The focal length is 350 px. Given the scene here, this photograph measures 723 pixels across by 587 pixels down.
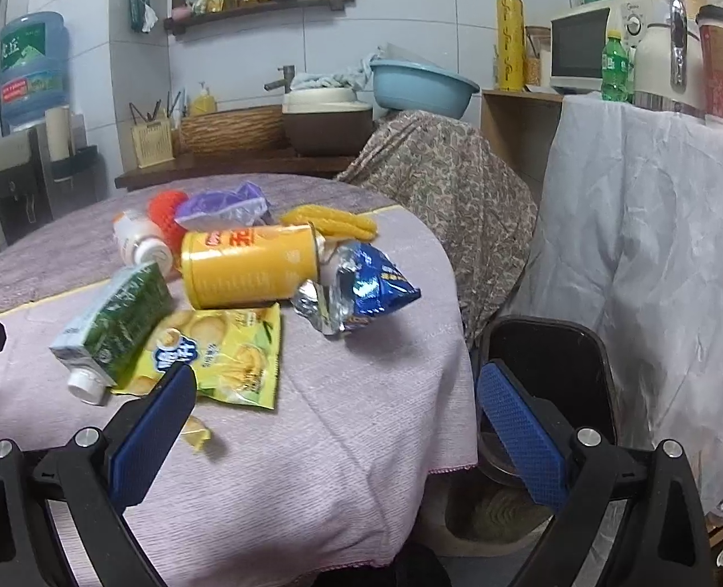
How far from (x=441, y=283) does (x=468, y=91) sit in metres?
0.823

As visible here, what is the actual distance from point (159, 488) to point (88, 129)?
1278 millimetres

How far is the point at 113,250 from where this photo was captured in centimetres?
40.3

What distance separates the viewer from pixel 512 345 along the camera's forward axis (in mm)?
558

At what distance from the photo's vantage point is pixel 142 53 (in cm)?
87.9

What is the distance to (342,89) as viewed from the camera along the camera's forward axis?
32.52 inches

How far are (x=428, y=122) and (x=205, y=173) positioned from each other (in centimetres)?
64.0

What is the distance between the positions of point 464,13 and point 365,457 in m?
1.466

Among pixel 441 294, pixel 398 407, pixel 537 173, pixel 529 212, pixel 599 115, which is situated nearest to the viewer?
pixel 398 407

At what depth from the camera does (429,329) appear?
27.9 centimetres

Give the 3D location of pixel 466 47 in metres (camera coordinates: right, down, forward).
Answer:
(0.426, -0.933, 1.069)

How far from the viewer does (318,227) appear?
0.356m

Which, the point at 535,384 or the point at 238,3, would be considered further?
the point at 238,3

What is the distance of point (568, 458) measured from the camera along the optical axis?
2.55 inches

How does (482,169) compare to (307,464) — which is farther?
(482,169)

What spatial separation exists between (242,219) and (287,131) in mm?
671

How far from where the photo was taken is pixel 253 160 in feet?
2.911

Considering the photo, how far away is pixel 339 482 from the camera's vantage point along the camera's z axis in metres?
0.168

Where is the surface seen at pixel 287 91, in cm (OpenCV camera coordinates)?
(-26.3, -73.2, 110.4)

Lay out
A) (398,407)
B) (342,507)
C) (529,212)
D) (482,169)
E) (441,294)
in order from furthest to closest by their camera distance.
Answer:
1. (529,212)
2. (482,169)
3. (441,294)
4. (398,407)
5. (342,507)

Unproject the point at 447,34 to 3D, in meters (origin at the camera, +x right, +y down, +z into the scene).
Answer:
(0.350, -0.974, 1.044)

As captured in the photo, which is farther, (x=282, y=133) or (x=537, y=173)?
(x=537, y=173)

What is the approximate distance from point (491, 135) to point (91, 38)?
1.551 meters
